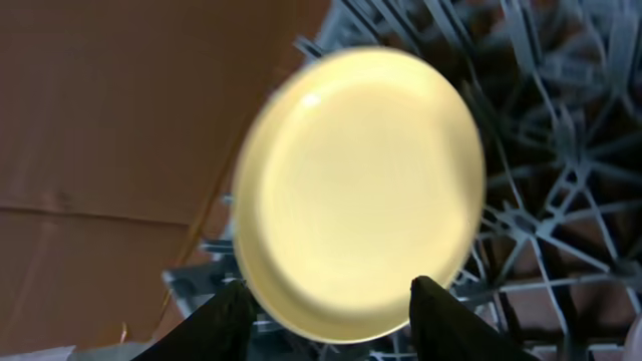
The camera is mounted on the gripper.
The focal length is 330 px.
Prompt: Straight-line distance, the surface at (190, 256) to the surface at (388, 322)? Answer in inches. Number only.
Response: 15

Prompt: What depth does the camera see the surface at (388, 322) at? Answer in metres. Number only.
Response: 0.20

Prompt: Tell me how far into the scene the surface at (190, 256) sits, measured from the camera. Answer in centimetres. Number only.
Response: 50

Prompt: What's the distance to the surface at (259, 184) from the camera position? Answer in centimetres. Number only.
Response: 26

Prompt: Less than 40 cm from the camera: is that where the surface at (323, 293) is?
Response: Yes

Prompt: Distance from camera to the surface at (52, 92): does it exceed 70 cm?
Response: No

